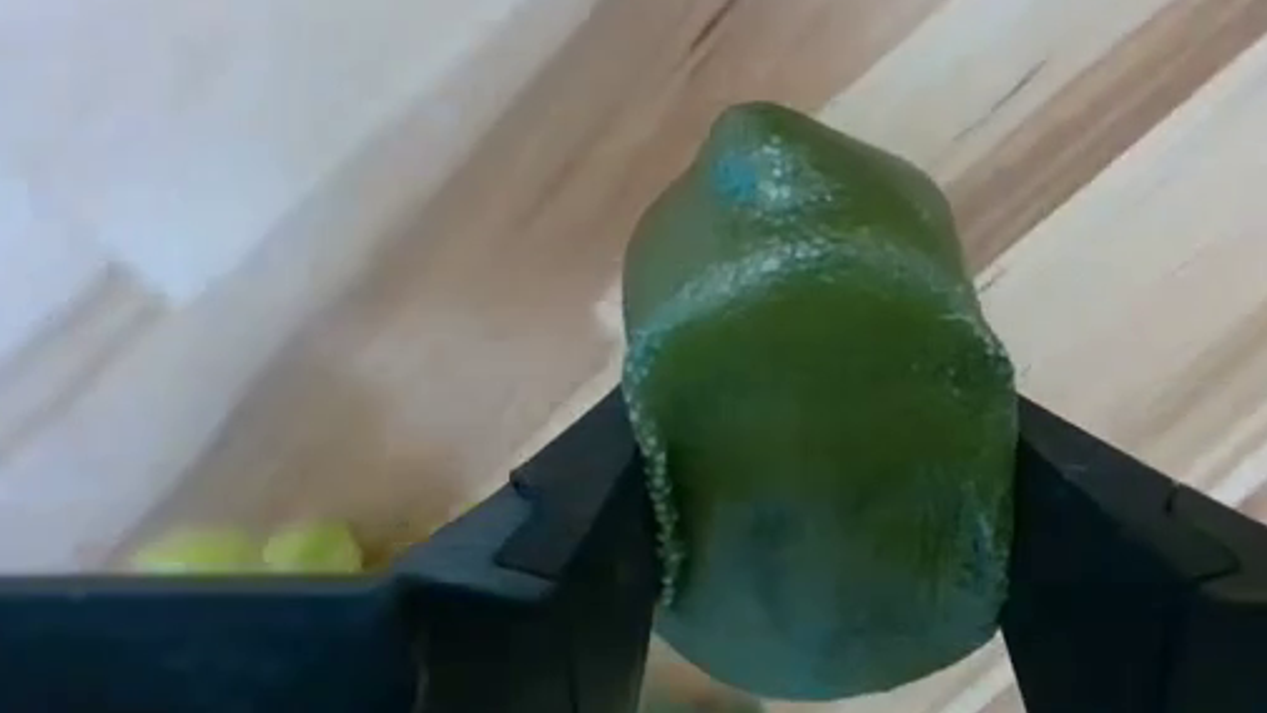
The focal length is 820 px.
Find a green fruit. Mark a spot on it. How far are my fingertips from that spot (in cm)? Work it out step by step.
Where the fingertips would meet: at (830, 421), depth ~ 11.0 cm
Green fruit: at (814, 423), depth ~ 8.3 cm
Ahead = object depth - fingertip depth = 8.3 - 11.0 = -2.7 cm
Right of the fingertips ~ -0.4 cm
Down from the fingertips ~ -0.4 cm
Distance = sqrt(ahead**2 + right**2 + down**2) = sqrt((-2.7)**2 + (-0.4)**2 + (-0.4)**2) = 2.8 cm
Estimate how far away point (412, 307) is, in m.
0.133
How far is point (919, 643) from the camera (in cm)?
9.2
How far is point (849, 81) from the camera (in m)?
0.135
